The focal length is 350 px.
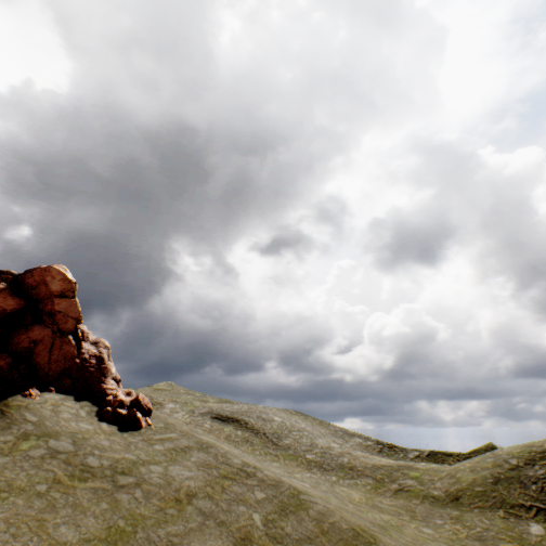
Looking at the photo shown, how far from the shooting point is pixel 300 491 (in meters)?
18.4

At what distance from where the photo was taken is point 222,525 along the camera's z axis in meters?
14.3

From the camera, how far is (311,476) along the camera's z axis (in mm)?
30884

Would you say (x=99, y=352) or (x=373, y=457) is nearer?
(x=99, y=352)

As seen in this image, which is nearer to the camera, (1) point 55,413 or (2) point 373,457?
(1) point 55,413

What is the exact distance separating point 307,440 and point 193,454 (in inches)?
984

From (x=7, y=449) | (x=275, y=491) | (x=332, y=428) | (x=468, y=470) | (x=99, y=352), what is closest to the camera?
(x=7, y=449)

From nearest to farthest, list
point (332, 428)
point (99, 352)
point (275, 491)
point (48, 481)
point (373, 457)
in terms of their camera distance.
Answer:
point (48, 481) < point (275, 491) < point (99, 352) < point (373, 457) < point (332, 428)

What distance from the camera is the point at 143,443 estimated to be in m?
19.0

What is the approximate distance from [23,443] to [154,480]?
583cm

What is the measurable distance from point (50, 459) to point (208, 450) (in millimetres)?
8434

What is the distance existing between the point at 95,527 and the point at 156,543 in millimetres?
2123

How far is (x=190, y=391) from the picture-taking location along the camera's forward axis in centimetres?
7370

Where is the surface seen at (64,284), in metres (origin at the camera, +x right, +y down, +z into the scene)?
(-13.94, 0.75, 22.57)

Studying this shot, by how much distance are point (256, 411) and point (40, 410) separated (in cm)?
3276

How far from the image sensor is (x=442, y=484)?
30541 mm

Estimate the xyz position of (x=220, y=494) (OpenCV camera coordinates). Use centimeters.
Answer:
(-245, 1002, 1630)

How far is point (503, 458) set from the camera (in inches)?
1236

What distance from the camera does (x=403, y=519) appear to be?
24.3 m

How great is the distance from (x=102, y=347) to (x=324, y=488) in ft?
65.1

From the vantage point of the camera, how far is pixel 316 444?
40287mm

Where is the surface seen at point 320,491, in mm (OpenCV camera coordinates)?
(2955, 14084, 23544)
